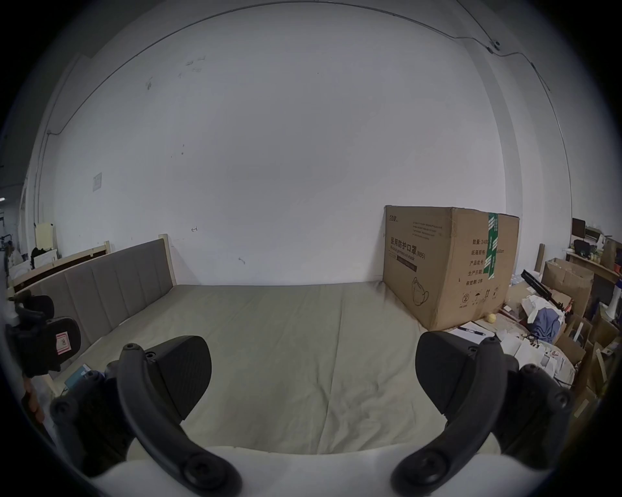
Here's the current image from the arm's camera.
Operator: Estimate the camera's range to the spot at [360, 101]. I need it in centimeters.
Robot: 90.5 centimeters.
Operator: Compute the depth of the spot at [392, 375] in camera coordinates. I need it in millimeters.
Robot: 425 millimeters.
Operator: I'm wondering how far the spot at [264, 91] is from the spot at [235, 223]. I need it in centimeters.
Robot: 90.0 centimeters.
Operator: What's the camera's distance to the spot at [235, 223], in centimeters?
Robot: 107.2 centimeters.
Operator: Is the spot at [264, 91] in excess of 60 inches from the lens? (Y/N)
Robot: N.
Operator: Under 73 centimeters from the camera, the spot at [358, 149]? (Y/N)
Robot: N.
